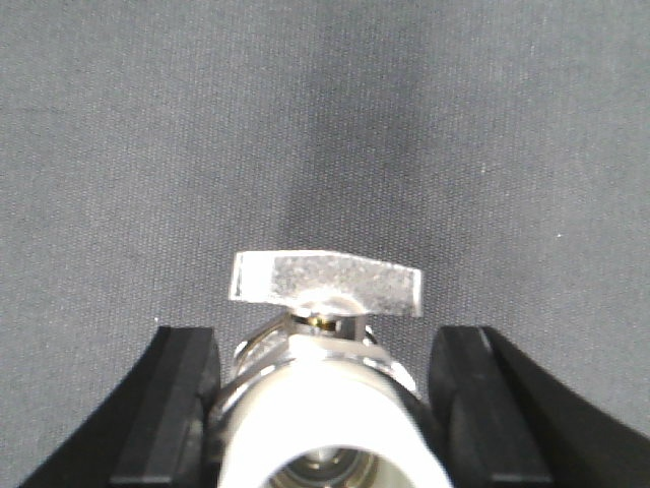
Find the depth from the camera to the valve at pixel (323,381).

about 88mm

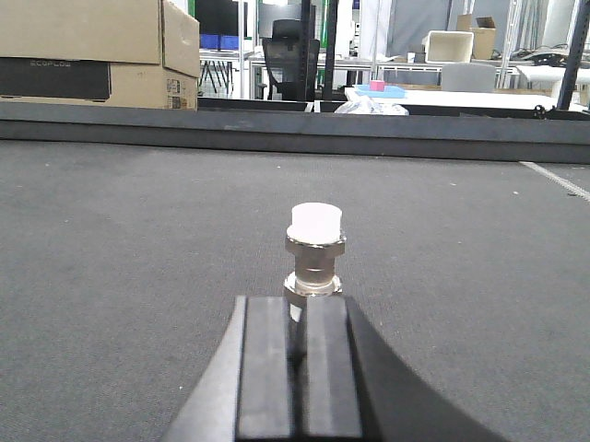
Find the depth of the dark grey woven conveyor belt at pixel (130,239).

about 538mm

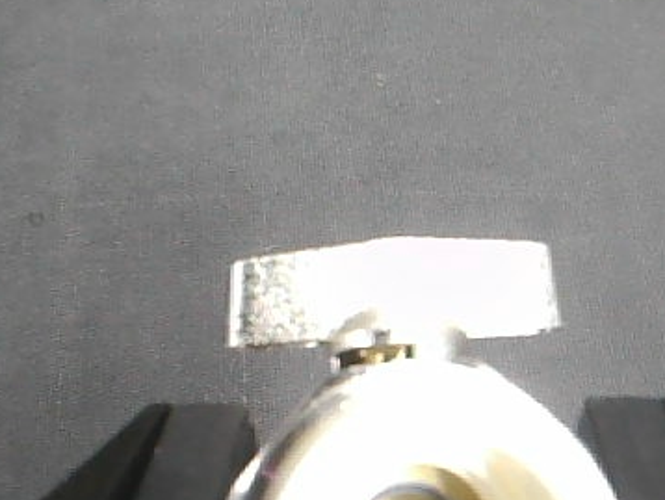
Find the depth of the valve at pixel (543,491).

about 93mm

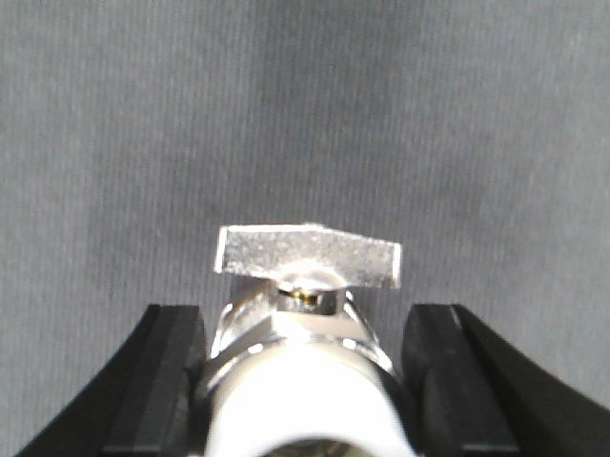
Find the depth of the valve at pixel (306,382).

about 83mm

